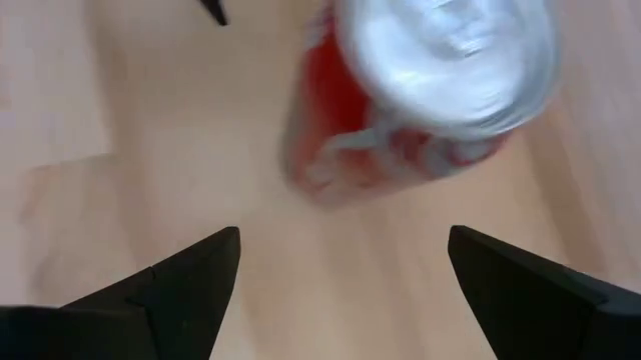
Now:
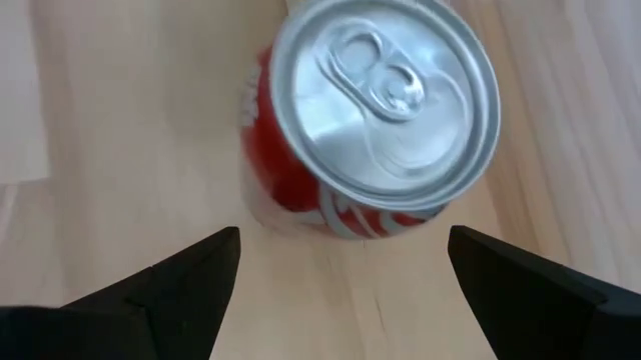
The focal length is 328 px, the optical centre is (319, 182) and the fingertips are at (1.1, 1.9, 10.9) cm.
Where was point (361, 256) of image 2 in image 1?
[405, 222]
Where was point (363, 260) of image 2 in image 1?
[407, 226]
